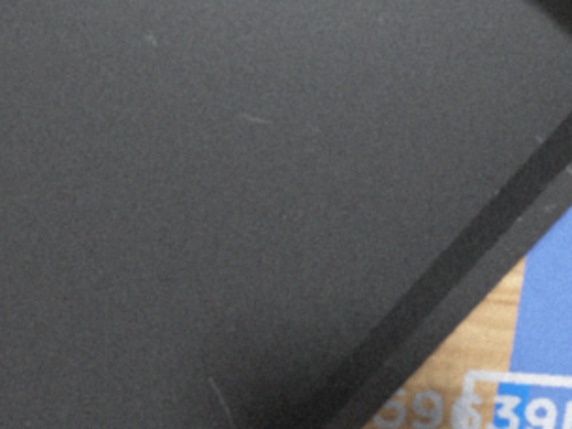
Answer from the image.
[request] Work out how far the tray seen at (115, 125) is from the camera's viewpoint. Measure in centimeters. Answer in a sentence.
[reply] The z-distance from the camera to the tray seen at (115, 125) is 12.6cm.
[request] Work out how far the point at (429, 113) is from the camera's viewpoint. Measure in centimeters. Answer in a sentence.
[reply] The z-distance from the camera to the point at (429, 113) is 12.2cm.
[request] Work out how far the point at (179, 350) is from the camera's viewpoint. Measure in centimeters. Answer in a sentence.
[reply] The z-distance from the camera to the point at (179, 350) is 13.8cm.
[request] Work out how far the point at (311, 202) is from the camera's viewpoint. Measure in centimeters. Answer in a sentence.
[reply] The z-distance from the camera to the point at (311, 202) is 12.8cm.
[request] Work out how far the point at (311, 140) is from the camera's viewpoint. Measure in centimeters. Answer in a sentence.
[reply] The z-distance from the camera to the point at (311, 140) is 12.5cm.
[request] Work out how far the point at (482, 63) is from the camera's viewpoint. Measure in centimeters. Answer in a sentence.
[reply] The z-distance from the camera to the point at (482, 63) is 11.9cm.
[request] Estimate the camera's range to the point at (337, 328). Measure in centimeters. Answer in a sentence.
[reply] The point at (337, 328) has a depth from the camera of 13.5cm.
